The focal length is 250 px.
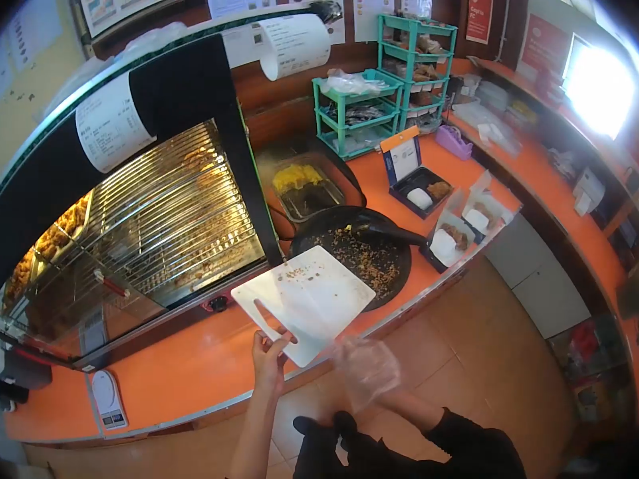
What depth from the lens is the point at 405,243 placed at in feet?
2.24

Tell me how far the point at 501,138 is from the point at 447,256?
83.9 cm

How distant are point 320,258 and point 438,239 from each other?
386mm

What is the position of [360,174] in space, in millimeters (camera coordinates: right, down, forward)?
(159, -249, 915)

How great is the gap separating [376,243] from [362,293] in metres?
0.20

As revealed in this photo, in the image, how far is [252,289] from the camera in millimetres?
487

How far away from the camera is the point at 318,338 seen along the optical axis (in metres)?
0.45

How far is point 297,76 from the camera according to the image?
0.82 m

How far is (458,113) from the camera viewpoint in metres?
1.06

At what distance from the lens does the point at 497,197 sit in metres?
0.84

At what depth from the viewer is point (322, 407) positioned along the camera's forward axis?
1.23m

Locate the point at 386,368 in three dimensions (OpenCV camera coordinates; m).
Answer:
(0.111, 0.210, 0.353)

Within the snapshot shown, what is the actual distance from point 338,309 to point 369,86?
0.71m

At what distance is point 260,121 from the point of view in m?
0.85

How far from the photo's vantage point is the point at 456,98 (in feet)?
3.44

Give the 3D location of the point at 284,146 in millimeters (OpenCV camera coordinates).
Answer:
(-136, -371, 926)

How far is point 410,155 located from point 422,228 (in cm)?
30.8
